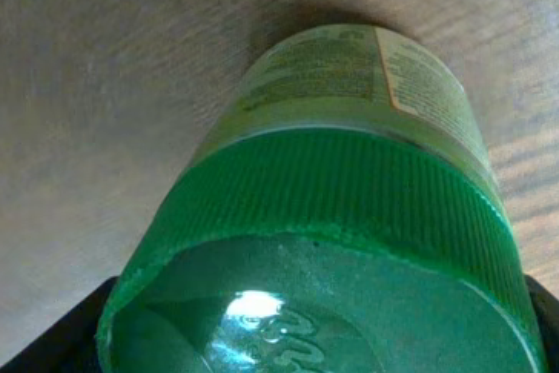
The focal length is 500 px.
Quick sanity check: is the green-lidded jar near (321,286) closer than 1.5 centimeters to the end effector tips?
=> No
